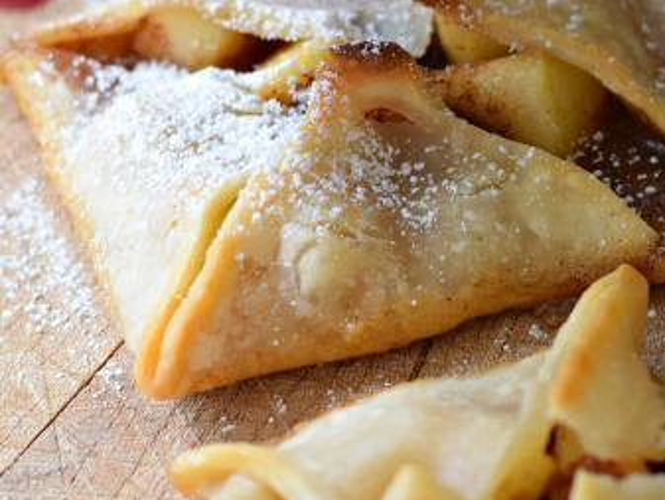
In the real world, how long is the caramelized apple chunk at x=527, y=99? about 0.8 in
